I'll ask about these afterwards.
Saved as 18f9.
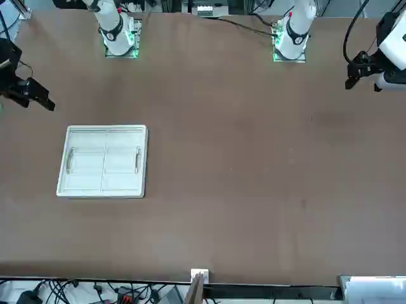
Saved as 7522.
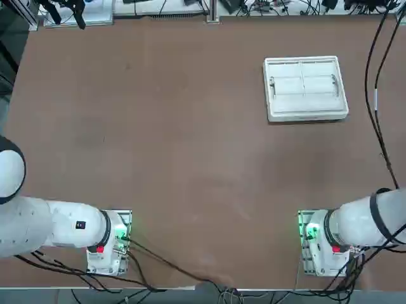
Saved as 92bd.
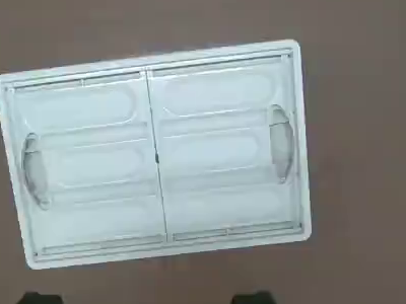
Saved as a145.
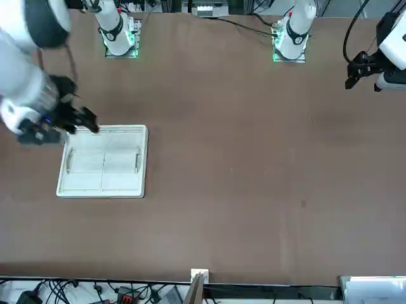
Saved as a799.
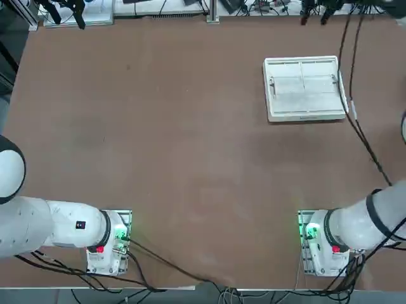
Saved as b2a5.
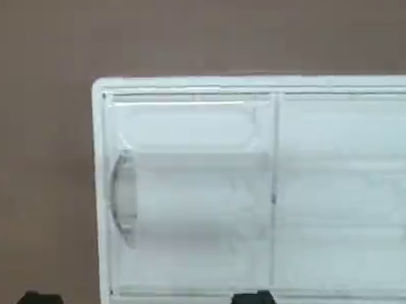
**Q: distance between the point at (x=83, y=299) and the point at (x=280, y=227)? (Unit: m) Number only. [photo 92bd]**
0.313

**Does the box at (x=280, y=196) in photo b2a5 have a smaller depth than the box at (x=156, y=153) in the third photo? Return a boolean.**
true

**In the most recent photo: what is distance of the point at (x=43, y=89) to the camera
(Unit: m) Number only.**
0.460

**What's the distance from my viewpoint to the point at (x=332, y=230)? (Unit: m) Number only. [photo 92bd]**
0.583

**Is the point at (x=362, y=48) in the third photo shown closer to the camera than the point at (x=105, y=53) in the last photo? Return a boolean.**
false

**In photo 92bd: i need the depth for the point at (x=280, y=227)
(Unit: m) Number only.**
0.571

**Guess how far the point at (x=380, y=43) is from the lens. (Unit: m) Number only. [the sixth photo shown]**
0.458

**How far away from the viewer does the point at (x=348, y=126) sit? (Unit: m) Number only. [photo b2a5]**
0.455

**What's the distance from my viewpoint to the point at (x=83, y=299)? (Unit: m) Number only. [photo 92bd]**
0.570

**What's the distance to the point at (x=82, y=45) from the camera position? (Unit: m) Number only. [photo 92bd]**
0.542

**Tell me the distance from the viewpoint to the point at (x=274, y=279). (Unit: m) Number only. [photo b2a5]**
0.471

